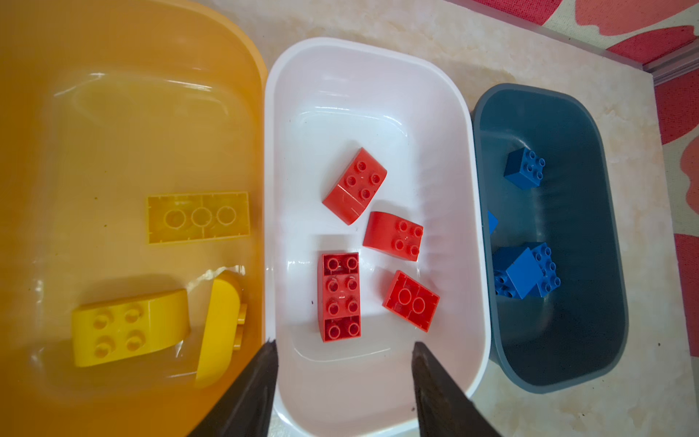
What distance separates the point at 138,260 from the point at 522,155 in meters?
0.38

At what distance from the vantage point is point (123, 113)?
184 millimetres

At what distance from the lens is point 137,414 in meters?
0.15

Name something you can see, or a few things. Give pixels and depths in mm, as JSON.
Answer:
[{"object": "yellow-orange bin", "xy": [113, 57], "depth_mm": 171}, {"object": "white bin", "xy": [378, 76], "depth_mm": 199}, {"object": "blue-grey bin", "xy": [567, 340], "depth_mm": 253}]

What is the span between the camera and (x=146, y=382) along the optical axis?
0.17 m

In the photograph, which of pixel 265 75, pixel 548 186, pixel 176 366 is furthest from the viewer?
pixel 548 186

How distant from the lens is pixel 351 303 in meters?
0.20

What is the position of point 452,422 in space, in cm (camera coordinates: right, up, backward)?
(2.7, -4.8, -6.1)

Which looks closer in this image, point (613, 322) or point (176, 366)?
point (176, 366)

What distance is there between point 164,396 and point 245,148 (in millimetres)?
179

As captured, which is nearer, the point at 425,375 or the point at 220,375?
the point at 425,375

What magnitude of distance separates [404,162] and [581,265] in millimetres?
217

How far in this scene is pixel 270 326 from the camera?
0.14 m

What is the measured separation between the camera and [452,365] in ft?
0.64

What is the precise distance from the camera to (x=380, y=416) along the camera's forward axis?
0.16 meters

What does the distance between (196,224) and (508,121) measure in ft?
1.05

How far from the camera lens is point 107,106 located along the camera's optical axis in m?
0.18

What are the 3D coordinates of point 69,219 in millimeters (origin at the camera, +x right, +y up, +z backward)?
(-191, -4, -169)
